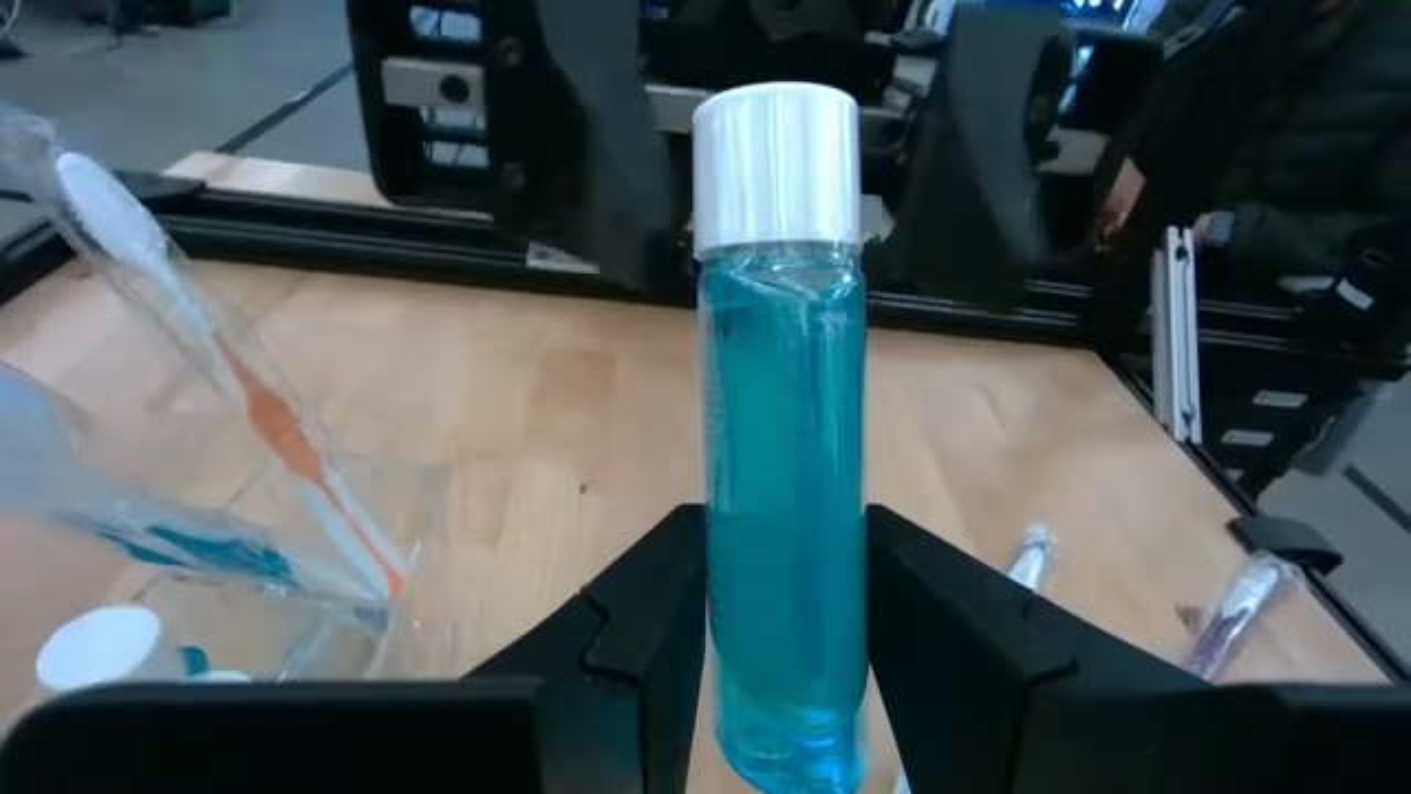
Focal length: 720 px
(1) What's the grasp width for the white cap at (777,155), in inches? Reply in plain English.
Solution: The white cap at (777,155) measures 0.8 in across.
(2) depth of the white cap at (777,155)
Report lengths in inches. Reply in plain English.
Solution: The camera is separated from the white cap at (777,155) by 3.4 in.
